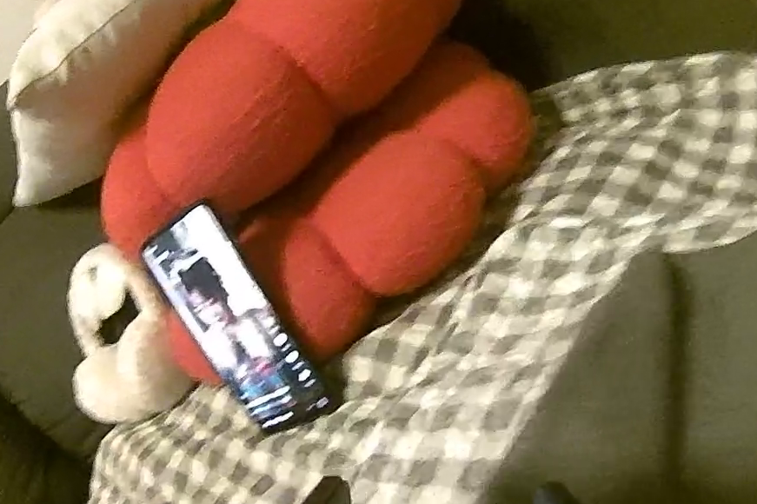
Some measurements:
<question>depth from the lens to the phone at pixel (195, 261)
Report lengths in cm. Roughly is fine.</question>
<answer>Approximately 38 cm.</answer>
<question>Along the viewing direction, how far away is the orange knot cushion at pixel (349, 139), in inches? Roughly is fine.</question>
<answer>About 17 in from the camera.</answer>
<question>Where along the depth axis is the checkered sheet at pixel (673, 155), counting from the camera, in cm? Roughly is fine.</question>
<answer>Its depth is about 41 cm.</answer>
